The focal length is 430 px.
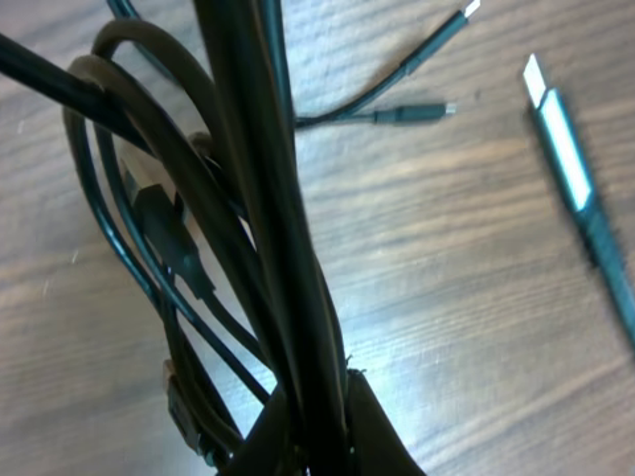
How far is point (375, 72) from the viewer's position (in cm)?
20.5

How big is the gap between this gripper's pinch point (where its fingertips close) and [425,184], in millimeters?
151

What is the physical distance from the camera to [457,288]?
0.786 feet

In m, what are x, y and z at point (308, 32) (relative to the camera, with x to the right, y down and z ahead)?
(-0.004, -0.094, 0.196)

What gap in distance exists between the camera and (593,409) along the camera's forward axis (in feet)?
0.92

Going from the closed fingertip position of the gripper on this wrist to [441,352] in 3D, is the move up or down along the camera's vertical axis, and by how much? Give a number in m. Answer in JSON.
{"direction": "down", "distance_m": 0.033}

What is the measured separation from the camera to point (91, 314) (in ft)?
0.68

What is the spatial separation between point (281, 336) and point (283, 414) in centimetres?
1.3

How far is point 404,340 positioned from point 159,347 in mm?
130

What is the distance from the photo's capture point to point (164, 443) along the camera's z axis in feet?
0.75

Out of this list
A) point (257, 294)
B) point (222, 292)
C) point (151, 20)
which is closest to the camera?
point (257, 294)

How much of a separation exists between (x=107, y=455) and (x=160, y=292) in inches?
3.94

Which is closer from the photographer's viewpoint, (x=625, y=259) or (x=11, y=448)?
(x=11, y=448)

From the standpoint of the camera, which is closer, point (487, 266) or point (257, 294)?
point (257, 294)

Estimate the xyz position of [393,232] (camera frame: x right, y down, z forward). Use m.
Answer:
(0.040, -0.003, 0.225)

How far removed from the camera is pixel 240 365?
0.22 meters

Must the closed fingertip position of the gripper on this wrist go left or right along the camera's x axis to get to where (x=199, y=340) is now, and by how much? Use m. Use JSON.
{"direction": "left", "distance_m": 0.062}

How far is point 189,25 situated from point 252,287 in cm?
15.5

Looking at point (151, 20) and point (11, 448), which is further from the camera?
point (11, 448)

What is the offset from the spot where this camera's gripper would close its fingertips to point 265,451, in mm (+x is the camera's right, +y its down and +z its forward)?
(-10, -4, -35)

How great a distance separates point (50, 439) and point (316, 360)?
8.27 inches

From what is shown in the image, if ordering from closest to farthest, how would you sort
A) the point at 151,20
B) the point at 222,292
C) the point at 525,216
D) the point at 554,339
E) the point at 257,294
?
1. the point at 257,294
2. the point at 151,20
3. the point at 222,292
4. the point at 525,216
5. the point at 554,339

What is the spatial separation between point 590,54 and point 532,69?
0.04 metres

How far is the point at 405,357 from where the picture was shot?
244 millimetres

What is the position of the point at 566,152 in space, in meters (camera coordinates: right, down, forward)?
(0.139, -0.047, 0.232)

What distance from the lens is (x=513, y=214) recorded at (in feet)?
0.77

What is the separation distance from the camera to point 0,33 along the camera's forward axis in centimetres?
17.5
